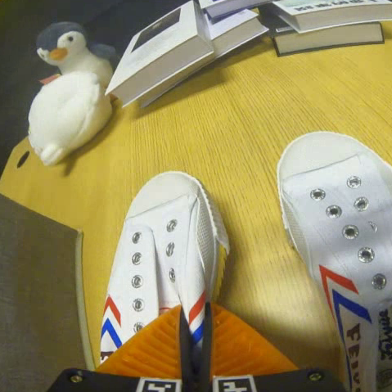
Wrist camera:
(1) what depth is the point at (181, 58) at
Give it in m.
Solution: about 0.30 m
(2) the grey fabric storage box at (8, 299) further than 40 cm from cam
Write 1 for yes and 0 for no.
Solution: 0
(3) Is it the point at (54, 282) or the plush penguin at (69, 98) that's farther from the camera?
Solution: the plush penguin at (69, 98)
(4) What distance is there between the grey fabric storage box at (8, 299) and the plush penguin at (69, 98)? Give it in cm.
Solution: about 34 cm
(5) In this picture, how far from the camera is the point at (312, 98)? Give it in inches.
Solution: about 10 in
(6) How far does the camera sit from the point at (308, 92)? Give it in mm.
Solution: about 263 mm
